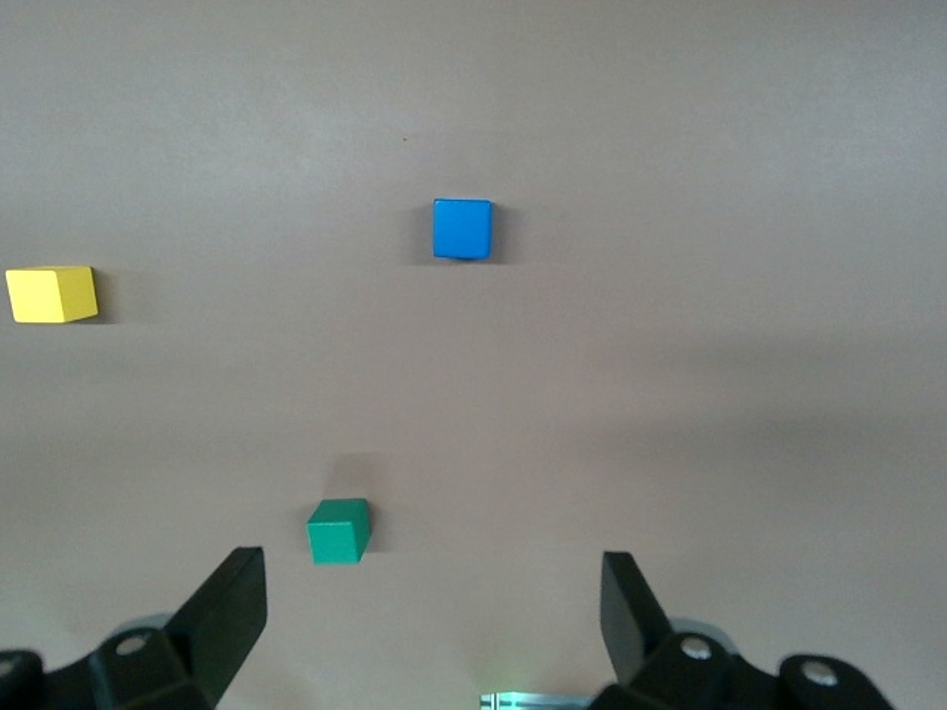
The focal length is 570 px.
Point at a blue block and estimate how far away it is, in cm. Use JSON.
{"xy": [462, 221], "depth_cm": 49.6}
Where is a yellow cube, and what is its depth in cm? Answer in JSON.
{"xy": [48, 295], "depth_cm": 53.1}
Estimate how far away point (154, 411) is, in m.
0.611
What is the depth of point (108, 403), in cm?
61.0
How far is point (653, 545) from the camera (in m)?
0.614
